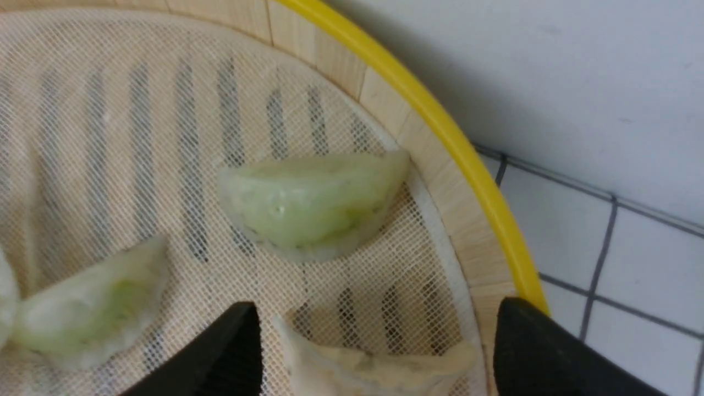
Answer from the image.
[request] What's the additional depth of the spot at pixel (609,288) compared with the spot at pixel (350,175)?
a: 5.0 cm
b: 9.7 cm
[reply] a: 5.0 cm
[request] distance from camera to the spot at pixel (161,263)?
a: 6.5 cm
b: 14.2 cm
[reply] b: 14.2 cm
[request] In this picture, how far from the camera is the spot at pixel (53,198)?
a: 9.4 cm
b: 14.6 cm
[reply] b: 14.6 cm
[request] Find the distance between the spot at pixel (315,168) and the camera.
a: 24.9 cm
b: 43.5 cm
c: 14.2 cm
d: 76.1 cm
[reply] c: 14.2 cm
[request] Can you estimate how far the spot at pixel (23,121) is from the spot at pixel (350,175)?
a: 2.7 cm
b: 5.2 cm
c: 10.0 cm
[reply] c: 10.0 cm
